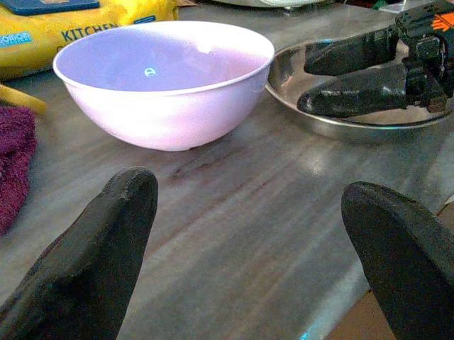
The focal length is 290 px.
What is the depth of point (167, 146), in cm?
18.6
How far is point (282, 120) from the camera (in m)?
0.236
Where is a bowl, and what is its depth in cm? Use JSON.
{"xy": [164, 85], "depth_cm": 23.9}
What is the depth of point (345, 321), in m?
0.121
